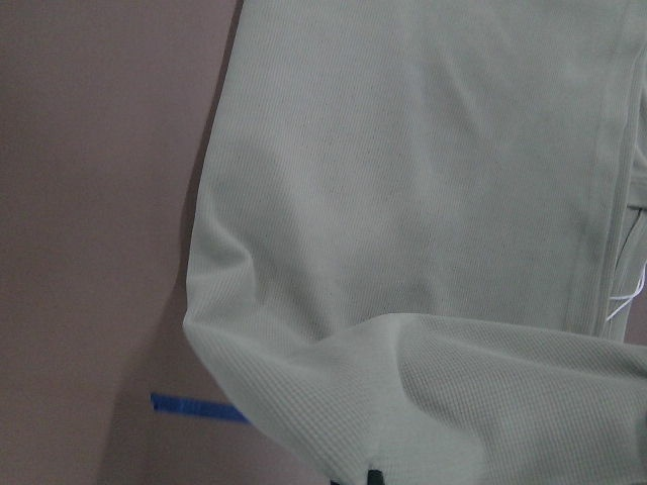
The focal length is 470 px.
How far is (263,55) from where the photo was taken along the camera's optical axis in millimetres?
302

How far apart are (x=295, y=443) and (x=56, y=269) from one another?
0.610 feet

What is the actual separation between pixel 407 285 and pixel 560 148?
0.536 feet

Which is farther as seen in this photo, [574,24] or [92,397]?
[574,24]

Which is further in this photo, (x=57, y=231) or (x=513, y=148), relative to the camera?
(x=513, y=148)

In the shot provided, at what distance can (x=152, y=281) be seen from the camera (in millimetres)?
287

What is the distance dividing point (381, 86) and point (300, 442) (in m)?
0.238

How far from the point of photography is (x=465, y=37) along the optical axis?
0.337m

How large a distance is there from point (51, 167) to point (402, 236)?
0.737 ft

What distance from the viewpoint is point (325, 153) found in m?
0.312

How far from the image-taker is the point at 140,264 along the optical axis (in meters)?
0.285

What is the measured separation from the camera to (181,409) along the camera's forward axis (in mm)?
293

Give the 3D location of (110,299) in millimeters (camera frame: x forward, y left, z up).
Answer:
(282, 128, -33)

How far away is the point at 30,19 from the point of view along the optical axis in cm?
26.9

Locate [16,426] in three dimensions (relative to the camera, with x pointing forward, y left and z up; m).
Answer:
(0.270, 0.178, -0.105)

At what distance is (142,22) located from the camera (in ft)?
0.932

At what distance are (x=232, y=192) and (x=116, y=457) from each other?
0.175 m

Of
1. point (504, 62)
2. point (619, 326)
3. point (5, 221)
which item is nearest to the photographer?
point (5, 221)

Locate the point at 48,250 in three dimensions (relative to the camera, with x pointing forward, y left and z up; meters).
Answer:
(0.275, 0.162, -0.003)

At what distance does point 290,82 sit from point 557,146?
20.9 centimetres

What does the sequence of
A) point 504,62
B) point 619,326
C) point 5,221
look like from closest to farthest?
point 5,221, point 504,62, point 619,326

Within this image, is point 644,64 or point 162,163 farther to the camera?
point 644,64

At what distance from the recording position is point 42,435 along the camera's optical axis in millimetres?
274
